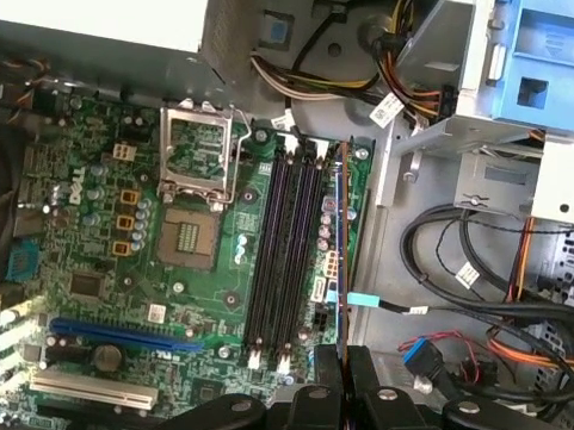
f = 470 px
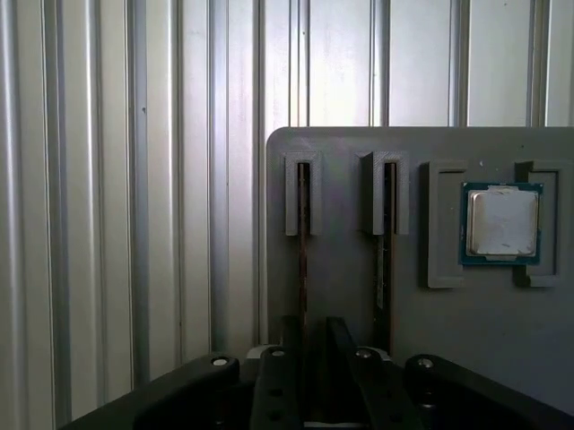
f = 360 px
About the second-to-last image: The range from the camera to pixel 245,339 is 336 mm.
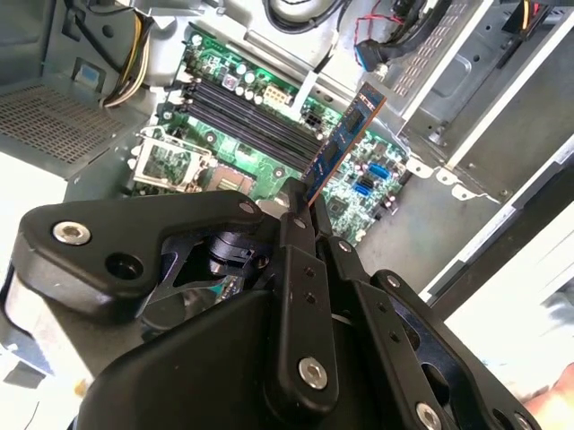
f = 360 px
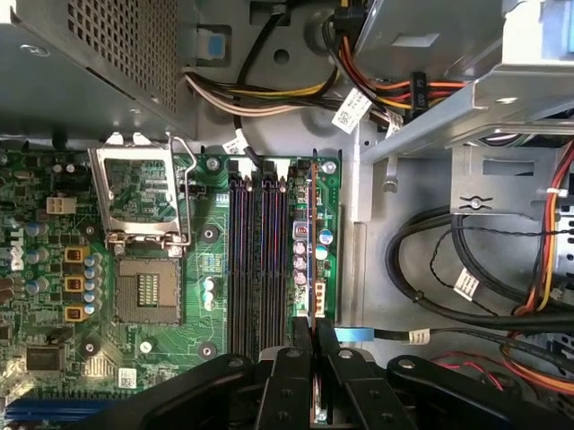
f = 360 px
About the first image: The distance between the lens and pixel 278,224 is 331 mm.
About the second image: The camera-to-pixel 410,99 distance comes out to 173 mm.
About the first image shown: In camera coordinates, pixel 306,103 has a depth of 339 mm.
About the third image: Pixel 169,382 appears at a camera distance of 57 mm.
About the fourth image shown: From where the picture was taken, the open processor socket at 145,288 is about 223 mm away.
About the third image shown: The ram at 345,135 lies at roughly 145 mm from the camera.
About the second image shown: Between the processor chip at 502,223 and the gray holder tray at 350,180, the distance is 70 mm.
